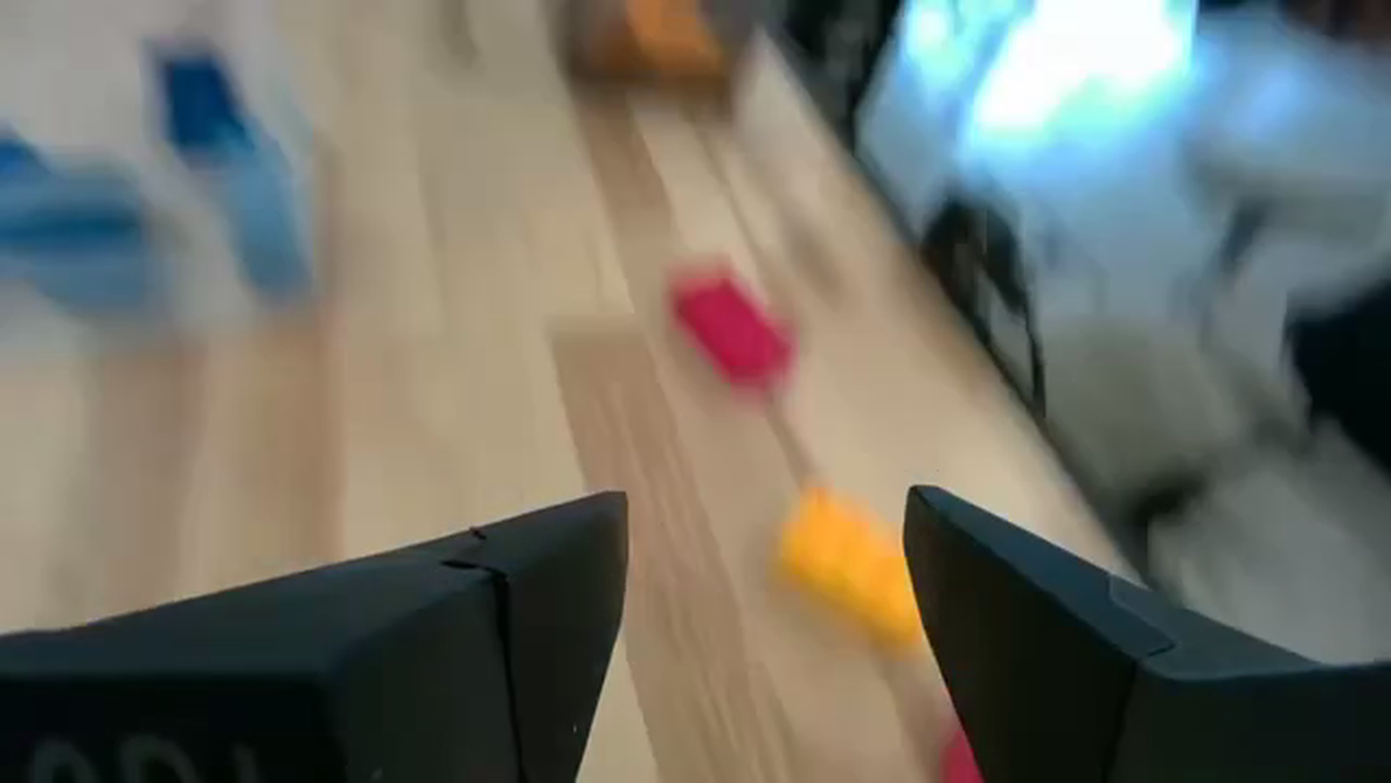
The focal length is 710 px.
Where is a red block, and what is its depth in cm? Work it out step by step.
Pixel: (746, 344)
Endpoints: (679, 280), (780, 377)
Size in pixels = √((780 - 679)² + (377 - 280)²) = 140 px
Real size ≈ 7.3 cm
Depth = focal length × real size / size in pixels = 710 × 7.3 / 140 = 37.0 cm
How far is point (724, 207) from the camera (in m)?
0.444
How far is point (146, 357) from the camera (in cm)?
27.8
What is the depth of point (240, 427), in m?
0.270
